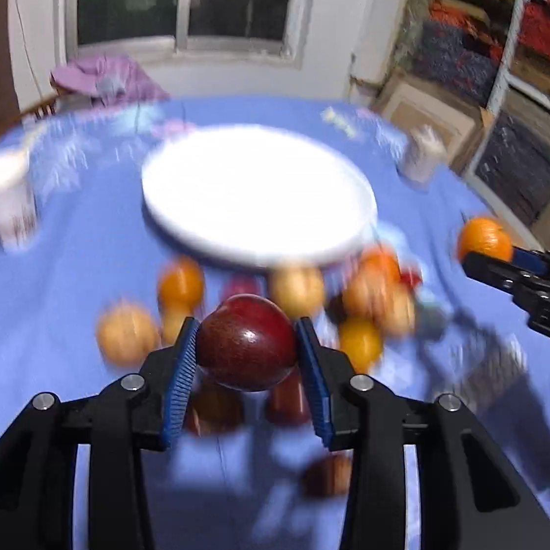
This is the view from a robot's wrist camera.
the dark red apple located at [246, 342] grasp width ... 39 millimeters
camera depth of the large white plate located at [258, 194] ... 353 millimeters
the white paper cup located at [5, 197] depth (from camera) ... 211 millimeters
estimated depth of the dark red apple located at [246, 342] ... 105 millimeters
